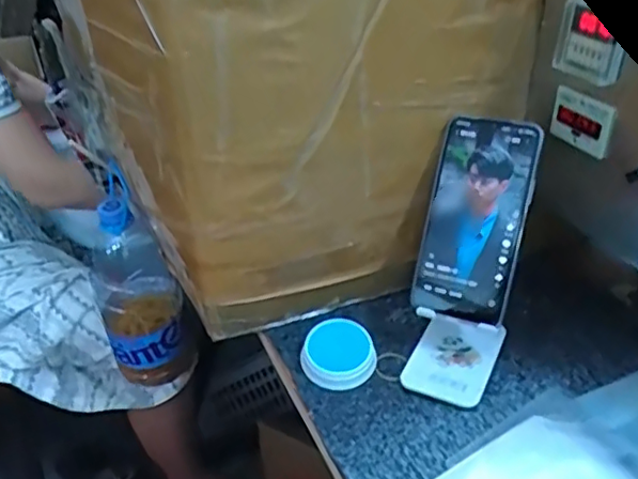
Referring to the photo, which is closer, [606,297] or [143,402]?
[606,297]

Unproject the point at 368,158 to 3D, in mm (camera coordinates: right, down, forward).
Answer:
(41, -67, 532)

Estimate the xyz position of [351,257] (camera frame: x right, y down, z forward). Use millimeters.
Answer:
(29, 16, 581)

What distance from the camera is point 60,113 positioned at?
0.67 m

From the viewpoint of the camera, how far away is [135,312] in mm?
760

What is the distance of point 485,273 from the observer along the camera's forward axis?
0.51 metres

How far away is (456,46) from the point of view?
0.51m

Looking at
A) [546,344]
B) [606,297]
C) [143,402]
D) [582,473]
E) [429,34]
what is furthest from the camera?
[143,402]

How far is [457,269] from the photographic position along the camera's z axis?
519 mm

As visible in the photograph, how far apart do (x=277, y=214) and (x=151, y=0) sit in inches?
7.52

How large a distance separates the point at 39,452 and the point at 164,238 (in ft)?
2.54

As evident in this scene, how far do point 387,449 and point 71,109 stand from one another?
458 millimetres

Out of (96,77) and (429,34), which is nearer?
(429,34)

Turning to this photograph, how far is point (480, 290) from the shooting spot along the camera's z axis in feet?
1.68

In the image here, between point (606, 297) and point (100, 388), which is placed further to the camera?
point (100, 388)

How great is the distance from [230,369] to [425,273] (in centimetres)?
74.9

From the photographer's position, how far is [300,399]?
527mm

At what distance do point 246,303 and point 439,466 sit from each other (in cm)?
21.6

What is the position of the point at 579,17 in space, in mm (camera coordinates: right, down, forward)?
(192, -163, 469)

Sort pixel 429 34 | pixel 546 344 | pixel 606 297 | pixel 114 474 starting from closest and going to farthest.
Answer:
pixel 429 34
pixel 546 344
pixel 606 297
pixel 114 474

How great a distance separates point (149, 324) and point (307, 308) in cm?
24.6

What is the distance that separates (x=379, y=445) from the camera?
482 millimetres

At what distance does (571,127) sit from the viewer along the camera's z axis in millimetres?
514
